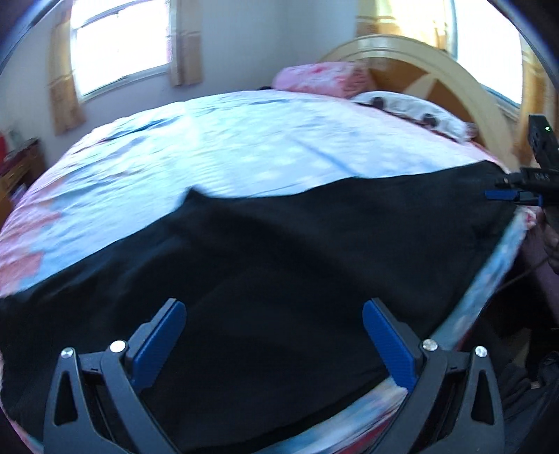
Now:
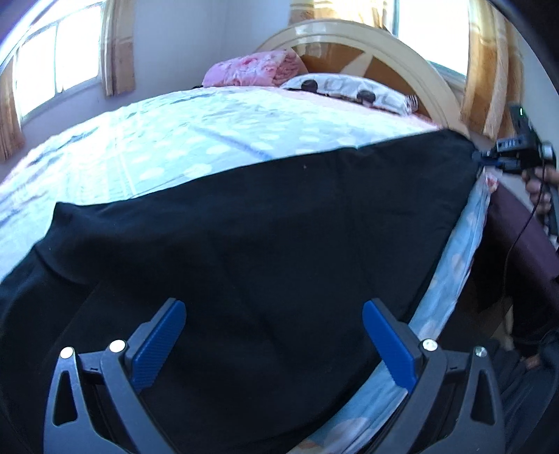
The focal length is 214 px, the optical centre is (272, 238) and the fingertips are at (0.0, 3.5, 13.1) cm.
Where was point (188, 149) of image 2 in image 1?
[293, 158]
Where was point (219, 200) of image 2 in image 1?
[338, 210]
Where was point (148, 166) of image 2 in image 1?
[260, 167]
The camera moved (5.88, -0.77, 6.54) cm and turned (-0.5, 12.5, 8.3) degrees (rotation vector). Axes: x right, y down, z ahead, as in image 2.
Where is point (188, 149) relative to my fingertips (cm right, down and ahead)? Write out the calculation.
Same point in image 1: (293, 158)
Lens distortion: too large to triangulate
Depth by eye ≈ 25.9 cm
Right of the camera ≈ -11.5 cm
Down from the camera ≈ -12.2 cm
Offset = (right, down, depth) − fingertips = (-11.5, -12.2, 25.9) − (0.0, 3.5, 13.1) = (-11.5, -15.7, 12.8) cm
Would closing now pinch that exact spot? no
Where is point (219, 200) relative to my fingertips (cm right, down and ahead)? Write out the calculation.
Same point in image 1: (338, 210)
Lens distortion: too large to triangulate
Depth by eye ≈ 16.5 cm
Right of the camera = (x − centre x) × depth ÷ focal length = (219 − 272) × 16.5 ÷ 214 = -4.1 cm
Down from the camera = (y − centre y) × depth ÷ focal length = (200 − 238) × 16.5 ÷ 214 = -2.9 cm
Offset = (right, down, depth) − fingertips = (-4.1, -2.9, 16.5) − (0.0, 3.5, 13.1) = (-4.1, -6.4, 3.4) cm
Would closing now pinch that exact spot? no
